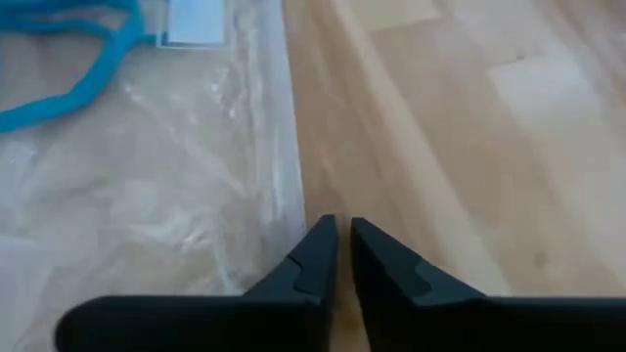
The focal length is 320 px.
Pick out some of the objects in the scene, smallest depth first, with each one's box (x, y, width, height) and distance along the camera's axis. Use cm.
1. clear plastic bag: [0, 0, 304, 351], 10.5 cm
2. blue cord: [0, 0, 156, 133], 11.8 cm

